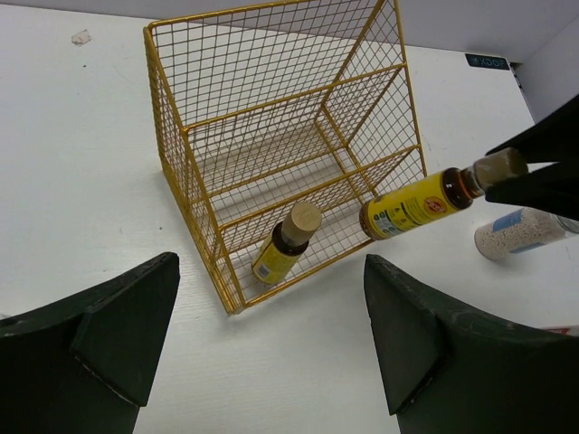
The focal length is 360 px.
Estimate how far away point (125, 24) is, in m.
0.549
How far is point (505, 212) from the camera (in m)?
0.612
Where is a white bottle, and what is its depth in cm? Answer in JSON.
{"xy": [526, 230], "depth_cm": 48.9}
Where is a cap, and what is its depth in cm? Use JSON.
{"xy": [302, 221], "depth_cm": 29.7}
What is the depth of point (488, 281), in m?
0.553
